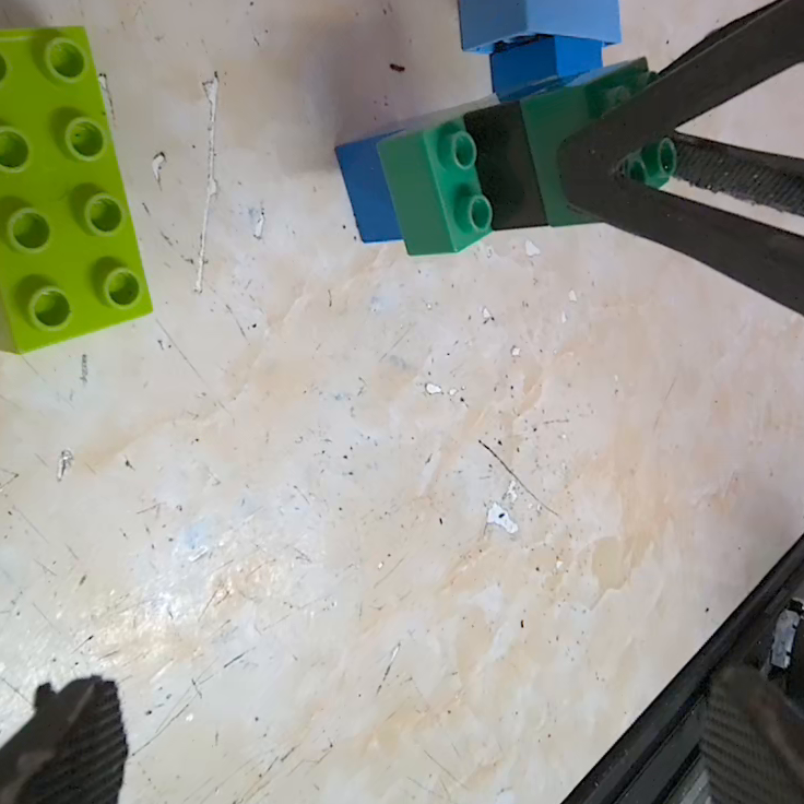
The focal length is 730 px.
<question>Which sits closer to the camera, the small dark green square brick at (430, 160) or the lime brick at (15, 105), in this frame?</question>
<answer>the lime brick</answer>
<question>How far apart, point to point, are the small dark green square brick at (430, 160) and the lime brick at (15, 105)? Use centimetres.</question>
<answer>9.6 centimetres</answer>
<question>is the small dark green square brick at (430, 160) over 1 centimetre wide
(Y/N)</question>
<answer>Y</answer>
